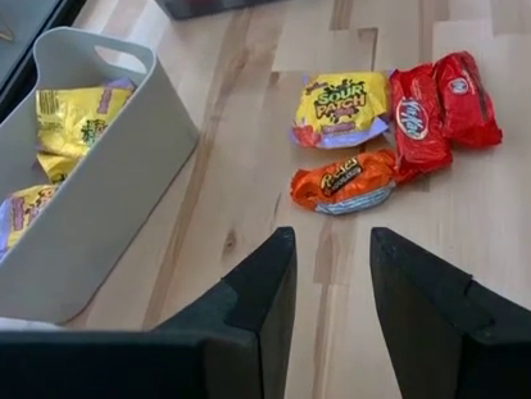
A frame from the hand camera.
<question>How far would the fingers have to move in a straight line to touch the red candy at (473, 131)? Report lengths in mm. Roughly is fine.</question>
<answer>184</answer>
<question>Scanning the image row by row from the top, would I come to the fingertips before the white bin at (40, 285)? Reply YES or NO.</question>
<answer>YES</answer>
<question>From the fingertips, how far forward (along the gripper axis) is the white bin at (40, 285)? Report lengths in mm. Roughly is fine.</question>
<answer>111</answer>
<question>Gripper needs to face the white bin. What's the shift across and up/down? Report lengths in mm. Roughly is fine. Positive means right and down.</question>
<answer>(-163, 92)</answer>
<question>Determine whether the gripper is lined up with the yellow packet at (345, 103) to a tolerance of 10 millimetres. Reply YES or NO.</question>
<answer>NO</answer>
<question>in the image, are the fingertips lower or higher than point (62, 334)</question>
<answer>higher</answer>
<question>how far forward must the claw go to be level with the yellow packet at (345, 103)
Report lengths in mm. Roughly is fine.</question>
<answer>202</answer>
